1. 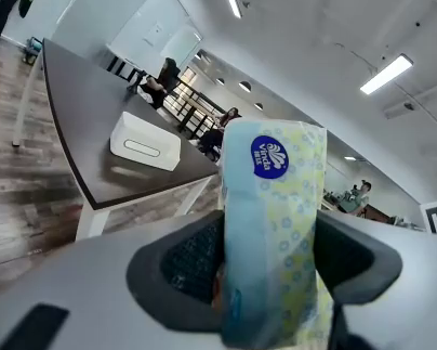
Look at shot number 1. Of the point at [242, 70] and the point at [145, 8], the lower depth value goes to the point at [145, 8].
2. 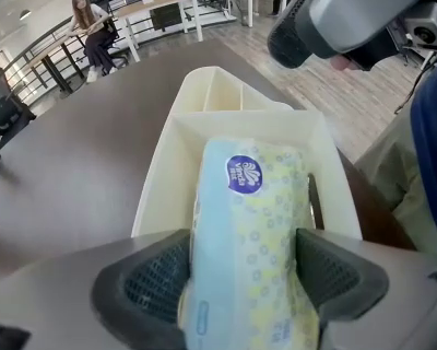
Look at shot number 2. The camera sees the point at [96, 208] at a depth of 0.23 m.
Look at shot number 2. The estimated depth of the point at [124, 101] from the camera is 0.34 m.
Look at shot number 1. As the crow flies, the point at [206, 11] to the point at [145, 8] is 1.62 m.
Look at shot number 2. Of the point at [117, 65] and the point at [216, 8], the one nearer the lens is the point at [117, 65].
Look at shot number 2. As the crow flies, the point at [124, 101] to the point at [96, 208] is 0.25 m.
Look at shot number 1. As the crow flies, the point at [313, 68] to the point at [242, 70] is 1.83 m.
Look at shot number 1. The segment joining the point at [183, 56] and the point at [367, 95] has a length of 4.92 m.
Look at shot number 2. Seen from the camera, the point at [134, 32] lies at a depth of 2.19 m.
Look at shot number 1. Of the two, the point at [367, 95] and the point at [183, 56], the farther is the point at [183, 56].
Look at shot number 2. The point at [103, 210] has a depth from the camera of 0.23 m.
